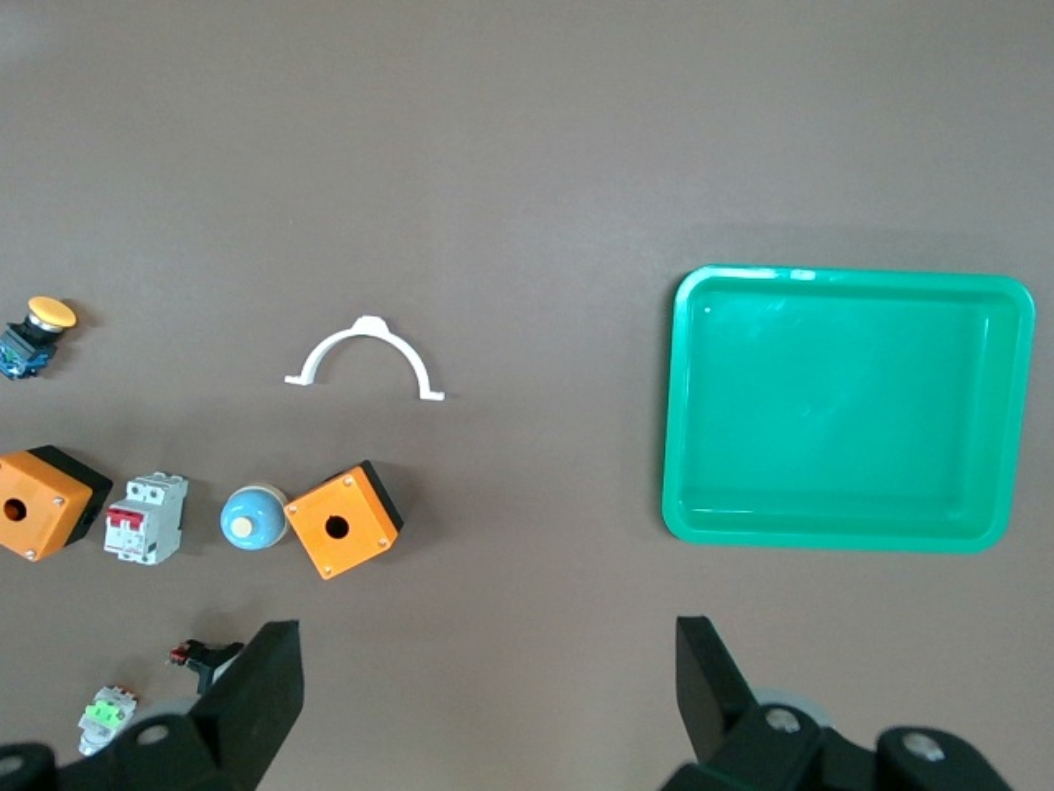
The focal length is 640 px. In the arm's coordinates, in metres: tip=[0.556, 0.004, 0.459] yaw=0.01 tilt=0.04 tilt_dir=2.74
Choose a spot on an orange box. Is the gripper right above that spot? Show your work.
Orange box: pixel (346, 519)
Spot straight below the gripper: (531, 410)
Error right in the picture ~ -0.166 m
Error up in the picture ~ -0.089 m
Picture right, in the arm's axes = (cos(yaw), sin(yaw)) = (cos(0.01), sin(0.01)) = (1.000, 0.010)
Picture up, in the arm's axes = (-sin(yaw), cos(yaw)) = (-0.010, 1.000)
Move = error right * picture right + error up * picture up = -0.166 * (1.000, 0.010) + (-0.089) * (-0.010, 1.000) = (-0.165, -0.091) m
Goal = tip + move = (0.556, 0.004) + (-0.165, -0.091) = (0.391, -0.087) m
Length of the move = sqrt((-0.165)**2 + (-0.091)**2) = 0.188 m
Lined up (within 0.02 m)? 0.188 >= 0.02, so no
